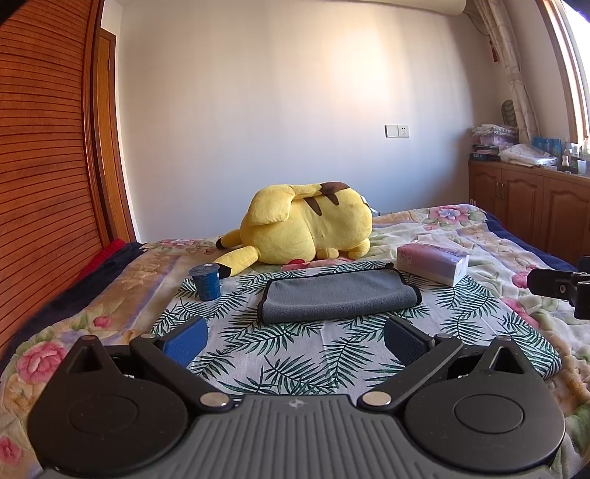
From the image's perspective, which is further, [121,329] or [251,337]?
[121,329]

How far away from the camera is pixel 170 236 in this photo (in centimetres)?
183.7

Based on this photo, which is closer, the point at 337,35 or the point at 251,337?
the point at 251,337

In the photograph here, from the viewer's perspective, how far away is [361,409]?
5.7cm

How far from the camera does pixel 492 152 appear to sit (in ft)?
4.60

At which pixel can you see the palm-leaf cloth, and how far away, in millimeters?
[295,353], 387 millimeters

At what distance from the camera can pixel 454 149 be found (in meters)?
1.65

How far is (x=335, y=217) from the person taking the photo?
76.1cm

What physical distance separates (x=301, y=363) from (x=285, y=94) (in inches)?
65.34

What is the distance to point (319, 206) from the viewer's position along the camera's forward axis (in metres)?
0.77

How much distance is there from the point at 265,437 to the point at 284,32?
2.01m

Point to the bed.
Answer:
[54,332]

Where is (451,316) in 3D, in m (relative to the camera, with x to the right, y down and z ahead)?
(0.270, 0.107, 0.420)

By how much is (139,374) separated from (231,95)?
6.004 ft

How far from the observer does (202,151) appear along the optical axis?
164.0cm

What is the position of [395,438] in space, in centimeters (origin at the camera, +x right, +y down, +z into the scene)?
(2.1, 3.9, 4.6)

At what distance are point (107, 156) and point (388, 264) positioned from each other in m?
1.82

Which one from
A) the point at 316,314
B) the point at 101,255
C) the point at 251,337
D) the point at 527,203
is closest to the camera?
the point at 251,337

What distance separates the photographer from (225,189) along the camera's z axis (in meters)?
1.74
